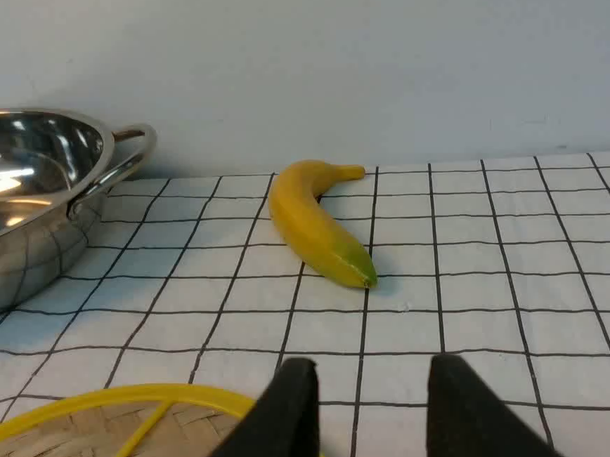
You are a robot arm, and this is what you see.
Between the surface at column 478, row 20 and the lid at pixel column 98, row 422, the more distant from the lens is the surface at column 478, row 20.
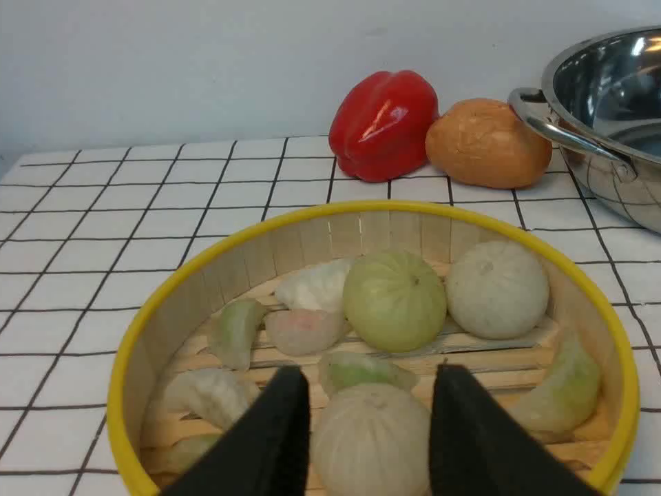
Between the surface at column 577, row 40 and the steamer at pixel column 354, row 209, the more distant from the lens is the surface at column 577, row 40.
